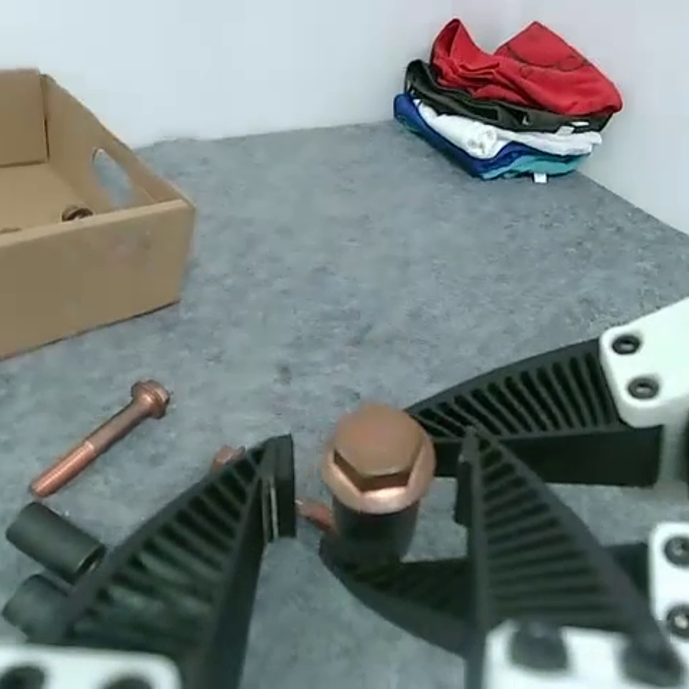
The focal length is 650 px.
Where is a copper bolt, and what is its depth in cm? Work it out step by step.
Location: (151, 398)
Endpoints: (49, 494), (162, 386)
Apparent size = √((162 − 49)² + (494 − 386)²) = 156 px
True size ≈ 6.9 cm
Depth = focal length × true size ÷ apparent size = 650 × 6.9 ÷ 156 = 28.8 cm
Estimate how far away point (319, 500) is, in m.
0.31
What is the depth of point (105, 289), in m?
0.34
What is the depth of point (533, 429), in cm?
13.5
